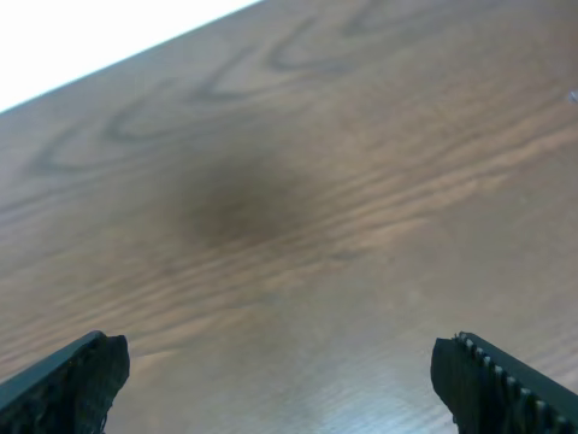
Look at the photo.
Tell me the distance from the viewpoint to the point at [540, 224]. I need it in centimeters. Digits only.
38

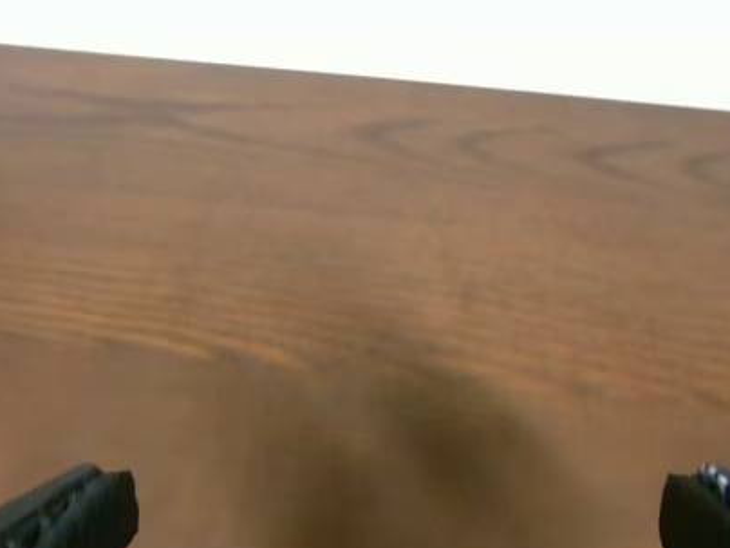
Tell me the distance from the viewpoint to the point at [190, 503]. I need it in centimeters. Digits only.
31

